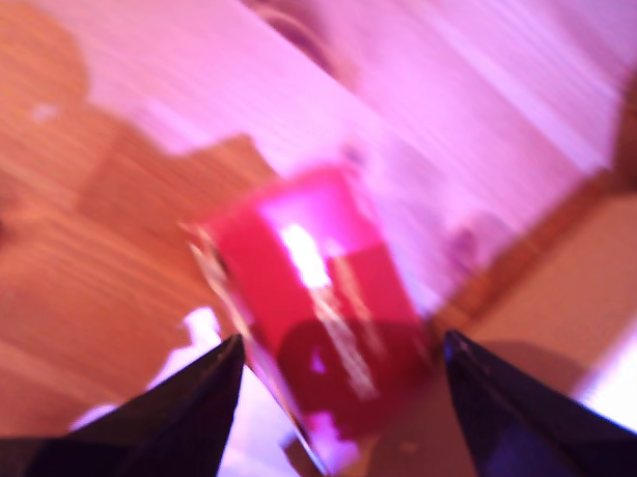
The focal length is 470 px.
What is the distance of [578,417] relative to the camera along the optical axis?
0.264ft

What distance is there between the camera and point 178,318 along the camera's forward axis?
15.9 centimetres

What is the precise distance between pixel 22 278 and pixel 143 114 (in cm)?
6.2

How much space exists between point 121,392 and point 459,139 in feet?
0.514

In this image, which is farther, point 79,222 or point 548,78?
point 548,78

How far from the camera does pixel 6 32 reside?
13.9 centimetres

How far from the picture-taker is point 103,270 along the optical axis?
15.1cm

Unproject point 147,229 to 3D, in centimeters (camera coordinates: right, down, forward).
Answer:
(-5.6, -0.3, 15.4)

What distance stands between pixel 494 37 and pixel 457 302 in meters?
0.111

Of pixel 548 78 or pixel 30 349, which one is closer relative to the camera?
pixel 30 349

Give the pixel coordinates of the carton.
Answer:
[322, 332]

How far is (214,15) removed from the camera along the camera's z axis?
158 millimetres

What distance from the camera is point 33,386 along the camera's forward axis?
0.145m

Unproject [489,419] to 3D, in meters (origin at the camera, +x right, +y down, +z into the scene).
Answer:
(0.035, 0.038, 0.097)

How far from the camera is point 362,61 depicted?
0.177 meters

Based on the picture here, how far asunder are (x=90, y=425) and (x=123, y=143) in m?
0.096

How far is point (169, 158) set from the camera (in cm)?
15.6
